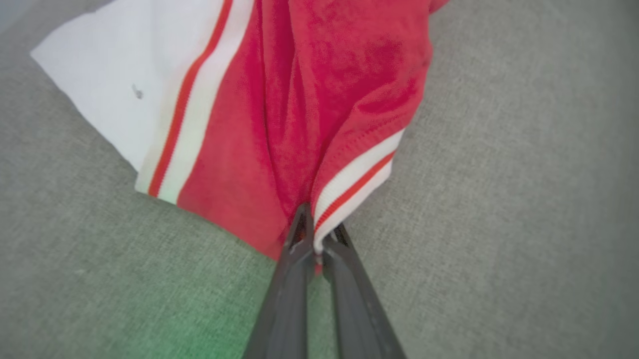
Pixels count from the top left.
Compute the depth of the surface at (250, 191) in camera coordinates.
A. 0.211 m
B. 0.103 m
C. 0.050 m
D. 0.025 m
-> B
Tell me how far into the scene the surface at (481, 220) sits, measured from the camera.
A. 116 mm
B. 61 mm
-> A
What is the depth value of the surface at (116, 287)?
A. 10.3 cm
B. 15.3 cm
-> A
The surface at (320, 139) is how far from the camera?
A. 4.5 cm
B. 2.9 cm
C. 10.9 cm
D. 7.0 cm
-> C
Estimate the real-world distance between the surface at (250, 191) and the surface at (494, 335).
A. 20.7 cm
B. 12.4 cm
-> B
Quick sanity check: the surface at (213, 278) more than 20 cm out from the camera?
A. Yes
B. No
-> B
